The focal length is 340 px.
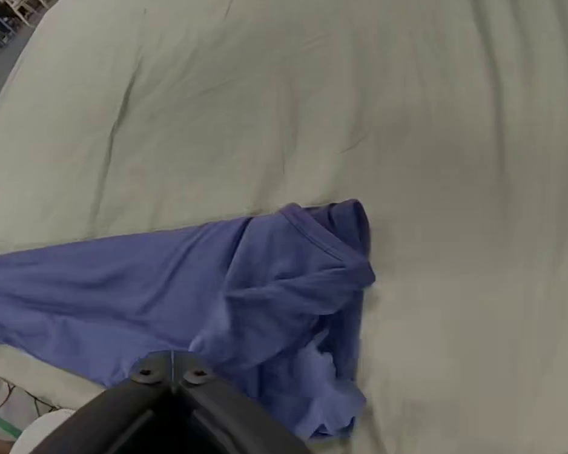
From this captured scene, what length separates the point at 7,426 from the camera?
0.905 m

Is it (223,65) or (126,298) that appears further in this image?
(223,65)

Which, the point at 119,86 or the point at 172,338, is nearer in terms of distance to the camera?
the point at 172,338

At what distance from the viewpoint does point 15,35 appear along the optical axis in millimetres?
3906

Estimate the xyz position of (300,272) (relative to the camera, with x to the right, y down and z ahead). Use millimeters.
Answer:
(12, 30, 234)

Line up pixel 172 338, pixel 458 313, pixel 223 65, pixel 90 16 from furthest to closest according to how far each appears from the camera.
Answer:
pixel 90 16 > pixel 223 65 > pixel 172 338 > pixel 458 313

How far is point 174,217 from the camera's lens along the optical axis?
32.7 cm

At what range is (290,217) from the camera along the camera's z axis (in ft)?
0.814

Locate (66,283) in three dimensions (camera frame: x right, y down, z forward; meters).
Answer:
(-0.212, 0.061, 0.292)

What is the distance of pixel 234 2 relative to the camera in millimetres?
424

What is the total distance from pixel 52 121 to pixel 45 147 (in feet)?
0.223

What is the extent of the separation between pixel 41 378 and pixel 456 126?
510mm

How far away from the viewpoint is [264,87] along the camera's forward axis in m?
0.341

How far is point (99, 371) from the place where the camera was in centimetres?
26.9

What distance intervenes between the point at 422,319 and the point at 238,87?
289mm

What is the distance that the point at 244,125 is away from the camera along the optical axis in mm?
334

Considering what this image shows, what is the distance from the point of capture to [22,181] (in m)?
0.516

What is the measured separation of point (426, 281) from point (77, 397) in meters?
0.351

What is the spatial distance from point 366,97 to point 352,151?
5.5 cm

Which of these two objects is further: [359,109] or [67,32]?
[67,32]

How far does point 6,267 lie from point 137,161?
21.5 centimetres

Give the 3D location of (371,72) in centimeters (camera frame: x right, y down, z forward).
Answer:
(8.7, -13.5, 29.5)

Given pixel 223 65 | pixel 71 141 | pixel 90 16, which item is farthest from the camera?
pixel 90 16
